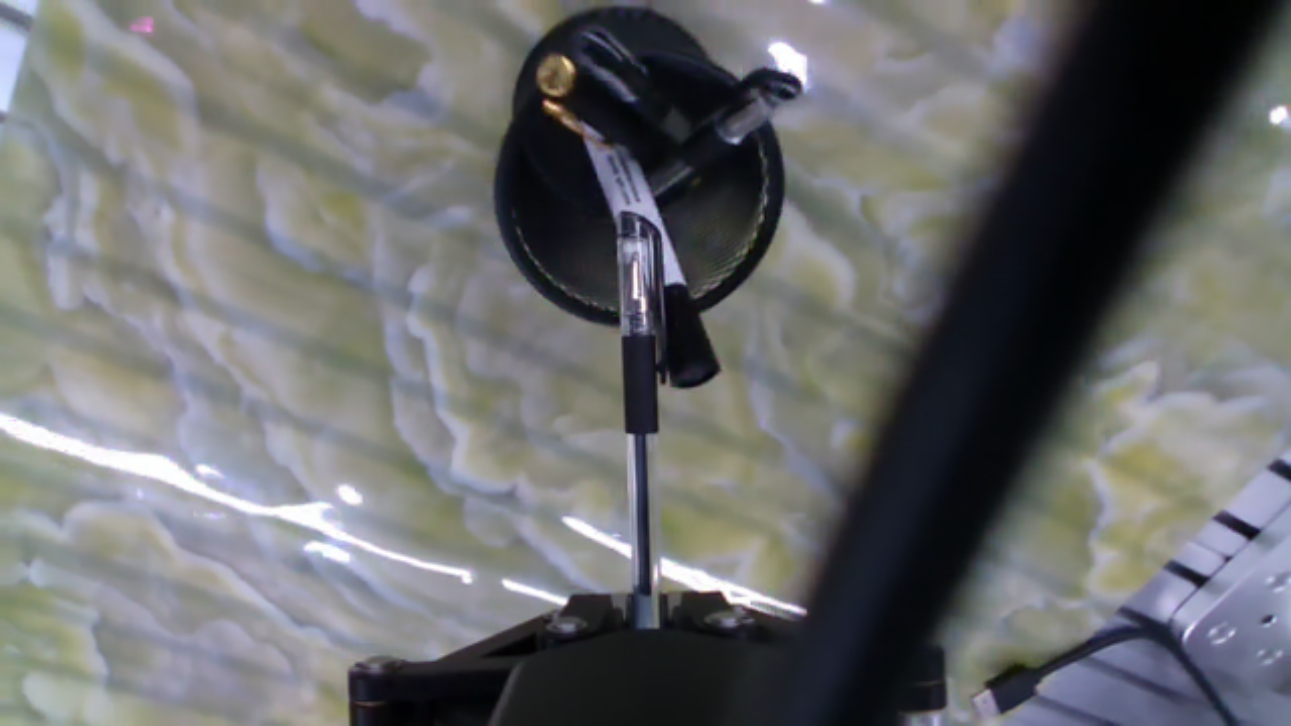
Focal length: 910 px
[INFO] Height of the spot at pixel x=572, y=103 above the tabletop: 11.8 cm
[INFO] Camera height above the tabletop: 36.2 cm
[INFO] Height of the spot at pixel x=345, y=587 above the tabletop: 0.0 cm
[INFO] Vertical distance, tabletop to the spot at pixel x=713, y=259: 9.2 cm
